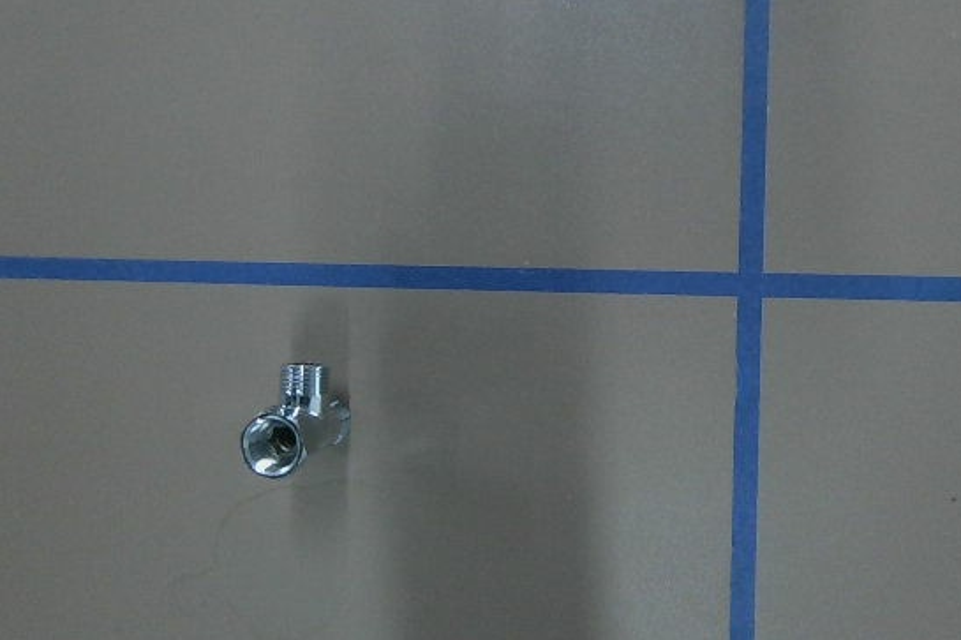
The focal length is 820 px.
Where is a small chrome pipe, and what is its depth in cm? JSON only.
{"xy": [309, 422], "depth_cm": 32.0}
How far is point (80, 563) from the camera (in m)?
0.371
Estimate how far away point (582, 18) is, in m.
0.352
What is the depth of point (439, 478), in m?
0.354
